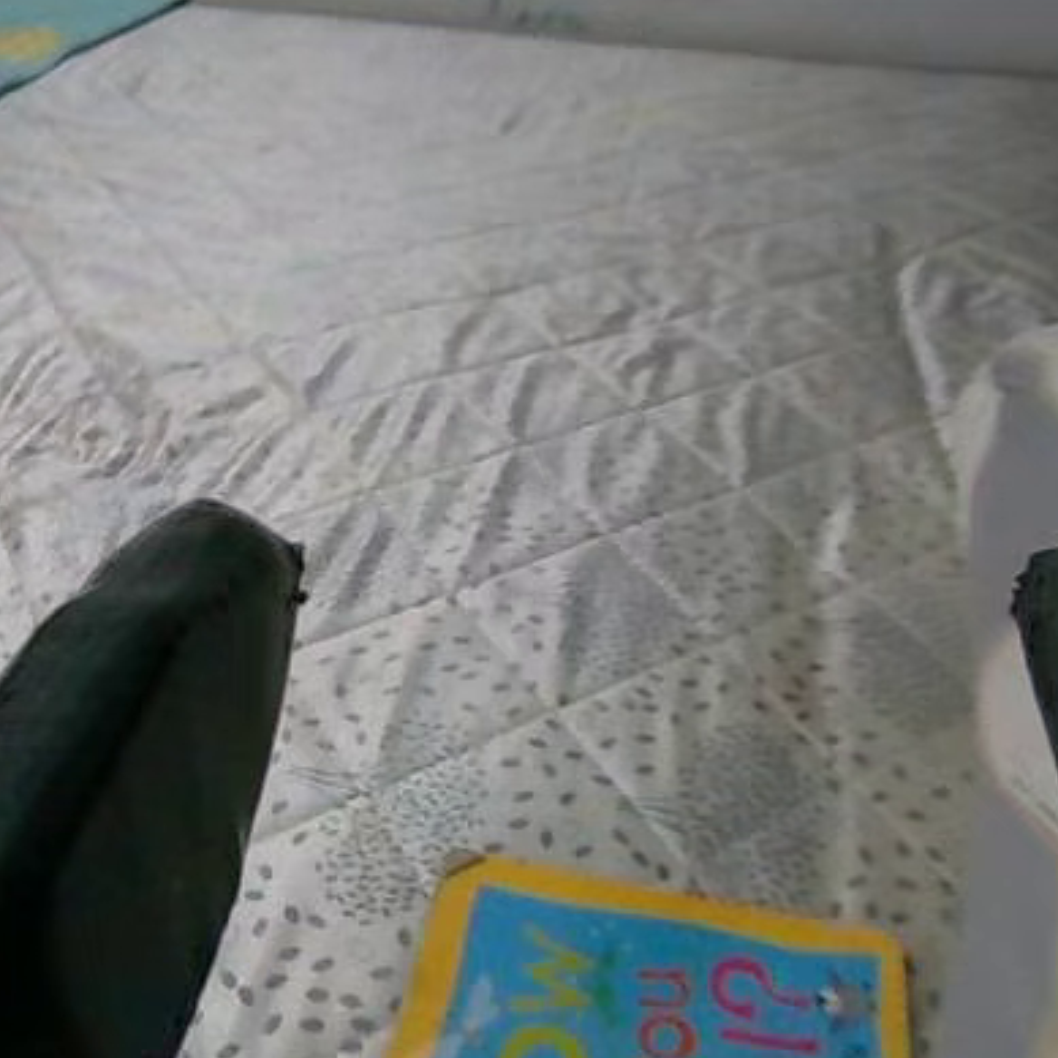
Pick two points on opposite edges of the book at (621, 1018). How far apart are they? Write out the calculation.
Actual size ≈ 18.9 cm
Edge pixels: (401, 1018), (907, 1018)
Size in pixels = 907 − 401 = 506 px
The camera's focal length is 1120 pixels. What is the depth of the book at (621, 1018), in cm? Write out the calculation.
Distance from the camera = focal length × actual size ÷ size in pixels = 1120 × 18.9 ÷ 506 = 41.8 cm
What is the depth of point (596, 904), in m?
0.447
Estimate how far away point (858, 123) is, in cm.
115.6
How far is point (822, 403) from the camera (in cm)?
74.8
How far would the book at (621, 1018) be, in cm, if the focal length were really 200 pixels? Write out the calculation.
Distance from the camera = focal length × actual size ÷ size in pixels = 200 × 18.9 ÷ 506 = 7.5 cm
